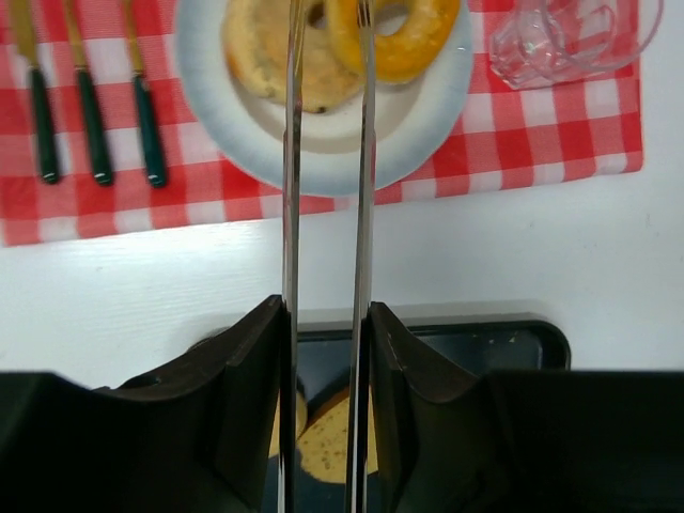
[request] the depth at the spot at pixel column 182, row 202?
[reply] Approximately 32.1 cm
[request] What's the range from the camera to the spot at pixel column 211, row 128?
[reply] Approximately 28.9 cm
[request] The spot at pixel column 407, row 106 closer than the spot at pixel column 467, row 394?
[reply] No
